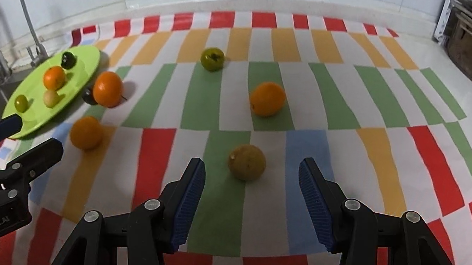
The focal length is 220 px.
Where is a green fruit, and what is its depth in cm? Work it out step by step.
Location: (212, 59)
Endpoints: (200, 59), (224, 59)
Span in pixels = 224 - 200 = 24 px
Real span ≈ 2.9 cm
Distance from the camera = focal length · real span / span in pixels = 220 · 2.9 / 24 = 26.6 cm
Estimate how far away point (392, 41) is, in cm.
34.5
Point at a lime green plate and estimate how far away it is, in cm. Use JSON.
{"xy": [88, 62], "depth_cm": 27.2}
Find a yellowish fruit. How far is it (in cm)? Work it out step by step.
Location: (247, 161)
Endpoints: (228, 162), (266, 162)
Span in pixels = 266 - 228 = 38 px
Real span ≈ 2.7 cm
Distance from the camera = focal length · real span / span in pixels = 220 · 2.7 / 38 = 15.6 cm
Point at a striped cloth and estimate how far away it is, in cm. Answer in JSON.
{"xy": [379, 123], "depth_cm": 20.3}
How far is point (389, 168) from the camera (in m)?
0.163
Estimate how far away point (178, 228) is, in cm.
6.9
